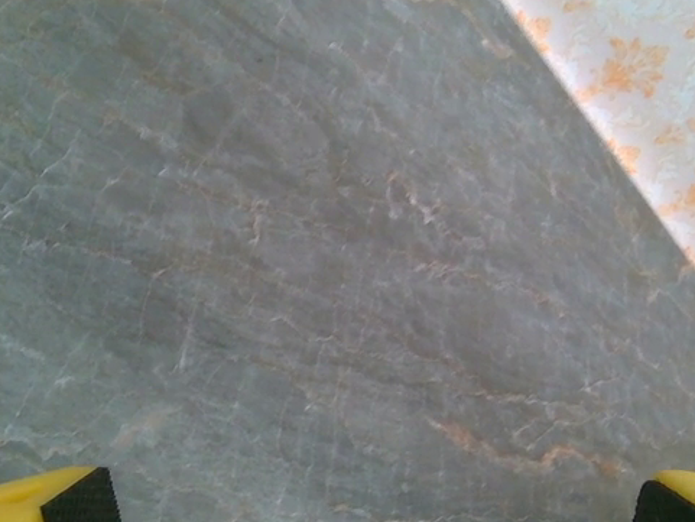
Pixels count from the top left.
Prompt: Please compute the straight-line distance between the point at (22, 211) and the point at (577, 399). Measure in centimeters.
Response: 33.0 cm

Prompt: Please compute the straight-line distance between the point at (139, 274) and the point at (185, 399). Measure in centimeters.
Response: 5.3 cm

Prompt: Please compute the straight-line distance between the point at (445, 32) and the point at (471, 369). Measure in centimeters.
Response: 22.8 cm

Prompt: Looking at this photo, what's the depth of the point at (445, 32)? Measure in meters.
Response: 0.390 m

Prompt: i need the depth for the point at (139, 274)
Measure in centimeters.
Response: 22.8 cm

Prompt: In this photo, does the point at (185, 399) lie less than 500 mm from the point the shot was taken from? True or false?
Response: True

